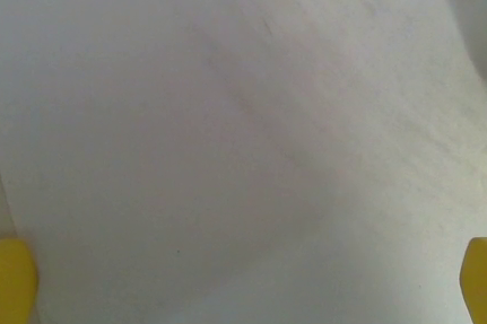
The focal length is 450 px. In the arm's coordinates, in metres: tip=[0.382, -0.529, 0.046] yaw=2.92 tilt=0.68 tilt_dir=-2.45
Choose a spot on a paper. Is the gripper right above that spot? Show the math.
Paper: pixel (238, 52)
Going straight down, the gripper lands at: (210, 240)
Gap right in the picture ≈ 0.008 m
Gap up in the picture ≈ 0.048 m
Picture right, in the arm's axes = (cos(yaw), sin(yaw)) = (cos(2.92), sin(2.92)) = (-0.976, 0.220)
Picture up, in the arm's axes = (-sin(yaw), cos(yaw)) = (-0.220, -0.976)
Move = gap right × picture right + gap up × picture up = 0.008 × (-0.976, 0.220) + 0.048 × (-0.220, -0.976) = (-0.018, -0.045) m
New position = tip + move = (0.382, -0.529) + (-0.018, -0.045) = (0.364, -0.574) m
Distance to move = √((-0.018)² + (-0.045)²) = 0.048 m
Lined up (within 0.02 m)? 0.048 ≥ 0.02, so no
